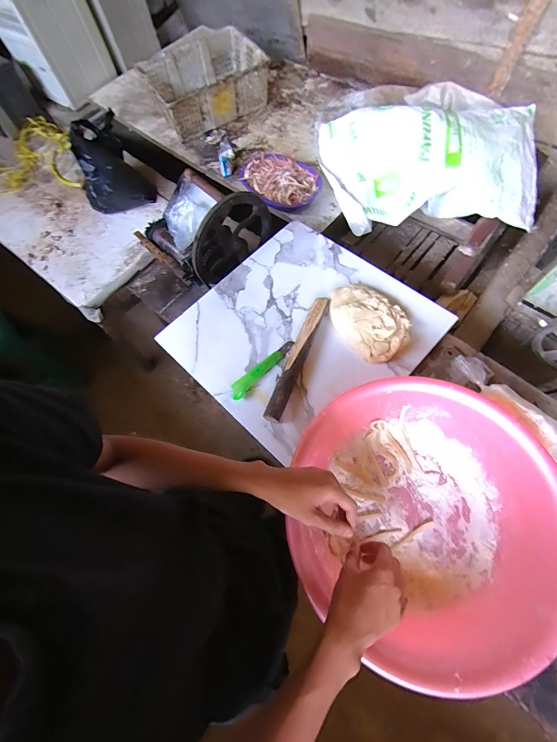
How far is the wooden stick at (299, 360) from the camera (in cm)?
67.9
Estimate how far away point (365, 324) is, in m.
0.67
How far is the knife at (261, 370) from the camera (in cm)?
69.2
